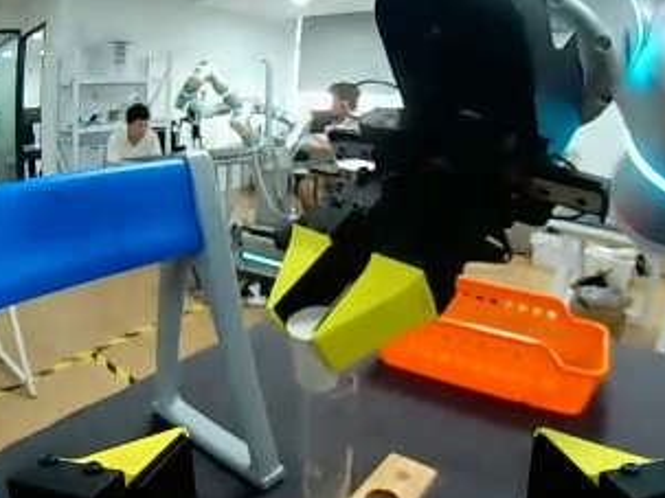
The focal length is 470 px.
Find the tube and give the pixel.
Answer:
[325,474]

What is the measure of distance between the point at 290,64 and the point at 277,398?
21.428 feet

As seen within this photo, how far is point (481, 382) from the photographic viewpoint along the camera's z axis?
508mm

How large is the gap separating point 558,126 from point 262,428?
1.021ft

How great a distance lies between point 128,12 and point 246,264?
3411mm

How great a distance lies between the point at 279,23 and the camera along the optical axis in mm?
6027

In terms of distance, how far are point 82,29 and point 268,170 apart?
2893 millimetres

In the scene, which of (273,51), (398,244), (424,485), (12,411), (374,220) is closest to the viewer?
(398,244)

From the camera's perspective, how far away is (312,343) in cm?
15.2

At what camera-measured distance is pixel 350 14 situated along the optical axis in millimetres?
5626

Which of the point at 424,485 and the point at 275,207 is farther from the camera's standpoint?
the point at 275,207

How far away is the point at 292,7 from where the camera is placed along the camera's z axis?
5494 millimetres

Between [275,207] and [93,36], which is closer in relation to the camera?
[275,207]

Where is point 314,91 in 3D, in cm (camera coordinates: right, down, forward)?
(-25.6, -218.8, 620.0)

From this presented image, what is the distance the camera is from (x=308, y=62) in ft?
20.119

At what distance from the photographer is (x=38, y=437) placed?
1.251ft

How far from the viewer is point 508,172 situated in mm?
174

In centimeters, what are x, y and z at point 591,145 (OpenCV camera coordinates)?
(280.3, -115.2, 443.8)
